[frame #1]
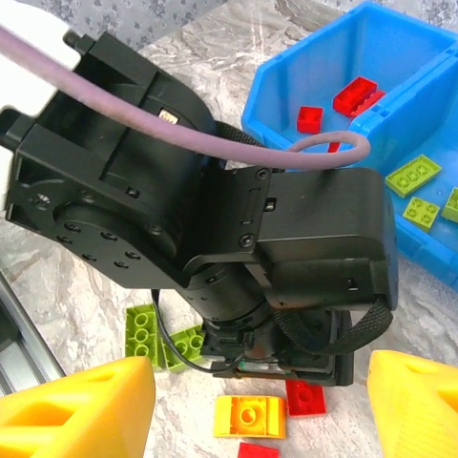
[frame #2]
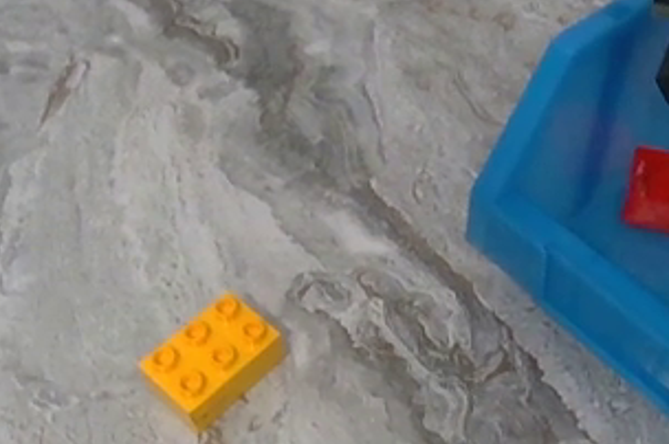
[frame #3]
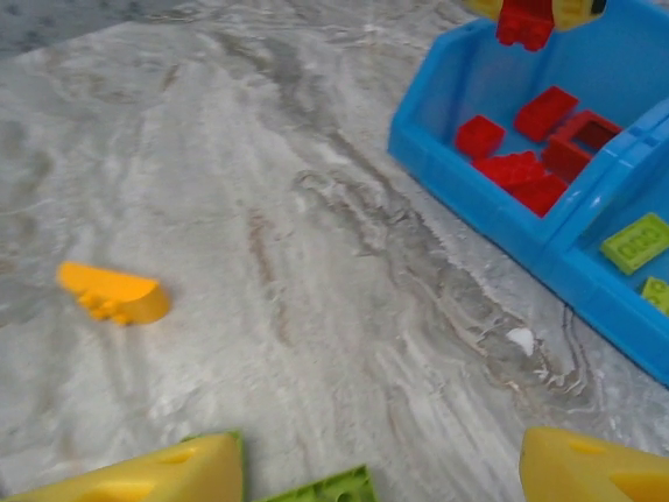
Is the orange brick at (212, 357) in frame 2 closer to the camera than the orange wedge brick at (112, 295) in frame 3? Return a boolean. False
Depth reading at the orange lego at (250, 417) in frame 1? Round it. 12 inches.
